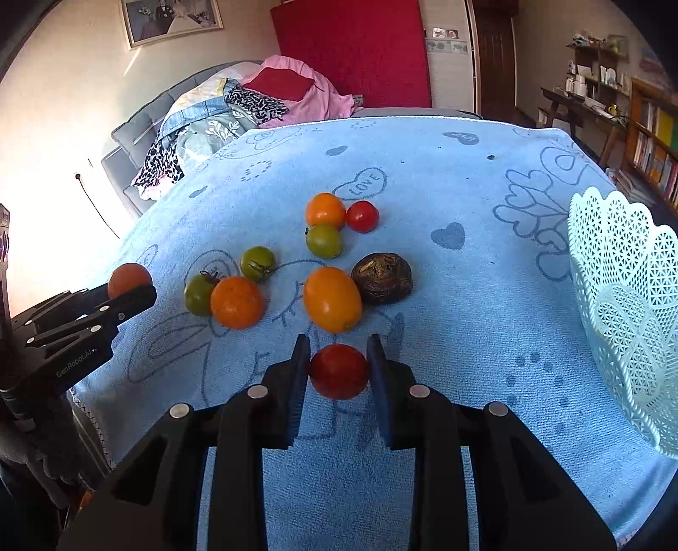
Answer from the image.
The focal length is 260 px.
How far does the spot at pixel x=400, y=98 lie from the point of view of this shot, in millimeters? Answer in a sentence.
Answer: The z-distance from the camera to the spot at pixel x=400, y=98 is 2368mm.
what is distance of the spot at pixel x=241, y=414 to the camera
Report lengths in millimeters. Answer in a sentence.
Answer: The range from the camera to the spot at pixel x=241, y=414 is 65mm.
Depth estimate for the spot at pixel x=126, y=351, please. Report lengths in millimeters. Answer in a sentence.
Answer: In this image, the depth of the spot at pixel x=126, y=351 is roughly 179mm.
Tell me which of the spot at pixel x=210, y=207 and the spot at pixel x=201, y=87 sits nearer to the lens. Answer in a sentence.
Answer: Between the spot at pixel x=201, y=87 and the spot at pixel x=210, y=207, the nearer to the camera turns out to be the spot at pixel x=210, y=207.
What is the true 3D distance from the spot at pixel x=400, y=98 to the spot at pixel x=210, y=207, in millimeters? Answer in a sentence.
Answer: From the spot at pixel x=400, y=98 to the spot at pixel x=210, y=207 it is 2952mm.
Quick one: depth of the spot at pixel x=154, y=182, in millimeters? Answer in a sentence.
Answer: The photo places the spot at pixel x=154, y=182 at a depth of 1160mm.
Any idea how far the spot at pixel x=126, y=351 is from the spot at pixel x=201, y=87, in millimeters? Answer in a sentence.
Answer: The spot at pixel x=201, y=87 lies at a distance from the spot at pixel x=126, y=351 of about 1635mm.
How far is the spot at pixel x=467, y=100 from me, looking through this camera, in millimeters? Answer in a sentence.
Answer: From where the picture was taken, the spot at pixel x=467, y=100 is about 2352mm away.
